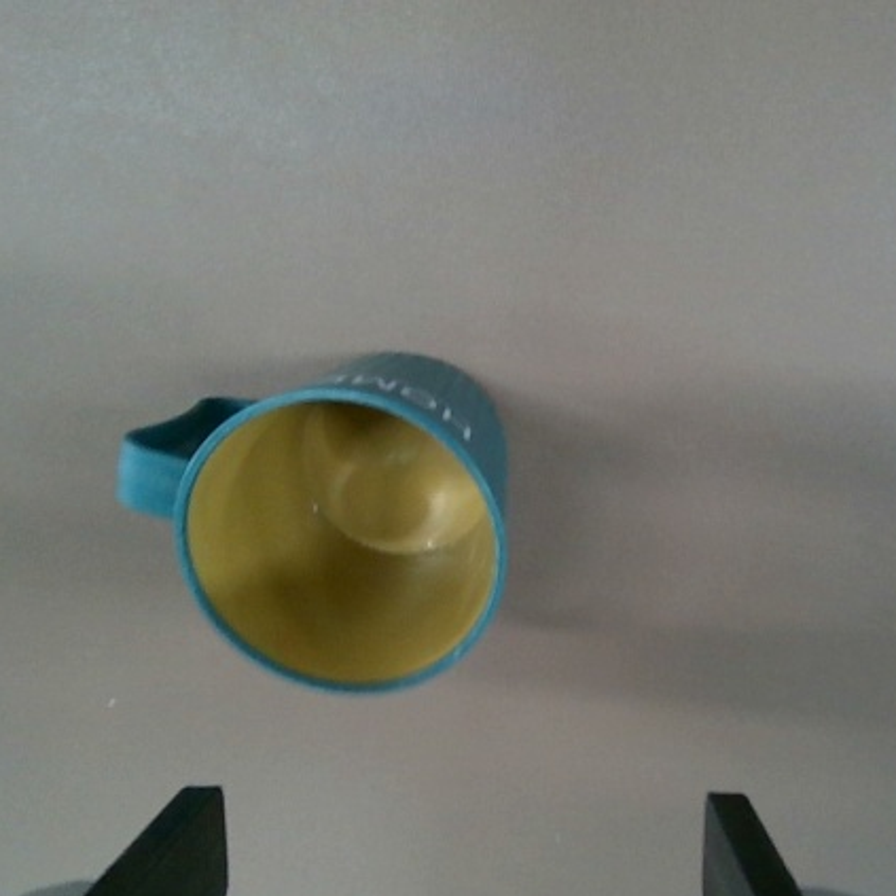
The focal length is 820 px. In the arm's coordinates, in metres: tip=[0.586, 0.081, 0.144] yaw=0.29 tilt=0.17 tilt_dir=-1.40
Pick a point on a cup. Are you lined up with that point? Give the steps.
Cup: at (335, 507)
Going straight down, the gripper lands at: (501, 555)
Offset right in the image ~ -0.061 m
Offset up in the image ~ 0.020 m
Image right, in the arm's axes = (cos(yaw), sin(yaw)) = (cos(0.29), sin(0.29)) = (0.958, 0.286)
Image up, in the arm's axes = (-sin(yaw), cos(yaw)) = (-0.286, 0.958)
Move = offset right * image right + offset up * image up = -0.061 * (0.958, 0.286) + 0.020 * (-0.286, 0.958) = (-0.064, 0.002) m
Target = tip + move = (0.586, 0.081) + (-0.064, 0.002) = (0.522, 0.083) m
Length of the move = sqrt((-0.064)**2 + 0.002**2) = 0.064 m
Lined up (within 0.02 m)? 0.064 >= 0.02, so no
